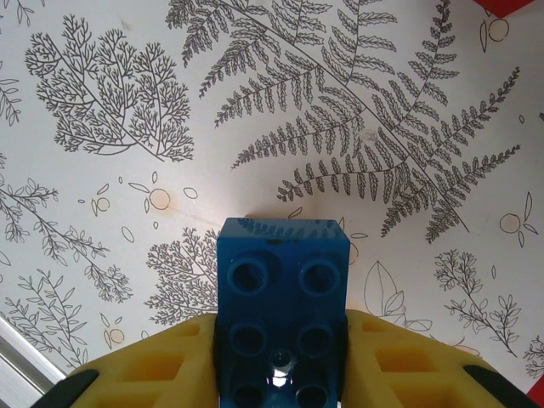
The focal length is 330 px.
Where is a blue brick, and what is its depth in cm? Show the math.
Position in the image: (282, 329)
Opposite edges: (219, 312), (344, 316)
Size in the image = √((344 - 219)² + (316 - 312)²) = 125 px
True size ≈ 3.2 cm
Depth = focal length · true size / size in the image = 330 · 3.2 / 125 = 8.4 cm
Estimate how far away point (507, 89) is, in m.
0.122
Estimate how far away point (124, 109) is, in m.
0.133
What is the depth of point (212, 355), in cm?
8.4
